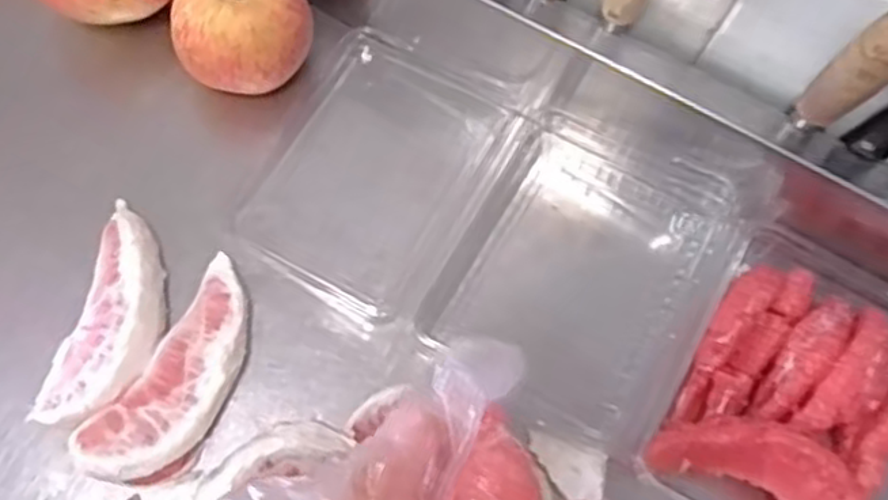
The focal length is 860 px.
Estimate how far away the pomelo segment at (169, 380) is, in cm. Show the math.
Edges: (237, 274), (79, 471)
Physical size: about 13.9 cm
Size in the image = sqrt((237 - 79)^2 + (471 - 274)^2) = 253 px
Distance = focal length * physical size / size in the image = 860 * 13.9 / 253 = 47.2 cm
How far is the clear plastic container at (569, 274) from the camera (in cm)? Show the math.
Edges: (694, 161), (560, 433)
Physical size: about 17.5 cm
Size in the image = sqrt((694 - 560)^2 + (433 - 161)^2) = 303 px
Distance = focal length * physical size / size in the image = 860 * 17.5 / 303 = 49.7 cm
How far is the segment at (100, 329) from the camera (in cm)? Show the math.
Edges: (131, 209), (44, 425)
Physical size: about 13.2 cm
Size in the image = sqrt((131 - 44)^2 + (425 - 209)^2) = 233 px
Distance = focal length * physical size / size in the image = 860 * 13.2 / 233 = 48.7 cm
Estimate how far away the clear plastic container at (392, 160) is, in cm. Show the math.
Edges: (440, 72), (306, 290)
Physical size: about 15.9 cm
Size in the image = sqrt((440 - 306)^2 + (290 - 72)^2) = 256 px
Distance = focal length * physical size / size in the image = 860 * 15.9 / 256 = 53.4 cm
